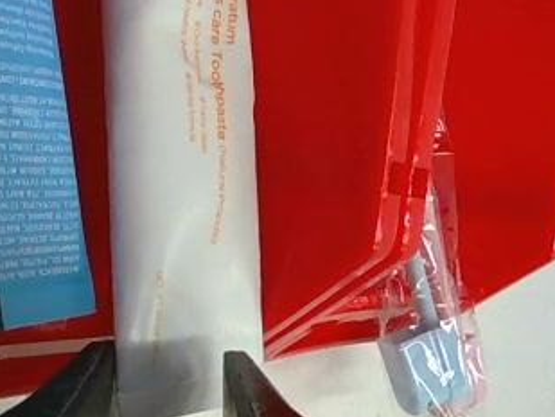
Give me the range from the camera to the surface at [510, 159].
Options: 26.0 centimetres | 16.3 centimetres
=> 26.0 centimetres
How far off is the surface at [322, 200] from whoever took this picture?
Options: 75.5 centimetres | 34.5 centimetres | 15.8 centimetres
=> 15.8 centimetres
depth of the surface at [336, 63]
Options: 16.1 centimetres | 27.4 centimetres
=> 16.1 centimetres
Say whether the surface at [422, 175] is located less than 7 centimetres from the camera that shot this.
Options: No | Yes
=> No
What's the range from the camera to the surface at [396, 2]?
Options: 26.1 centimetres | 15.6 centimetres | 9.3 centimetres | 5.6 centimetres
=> 15.6 centimetres
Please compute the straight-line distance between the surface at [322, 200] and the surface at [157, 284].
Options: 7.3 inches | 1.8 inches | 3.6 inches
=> 1.8 inches
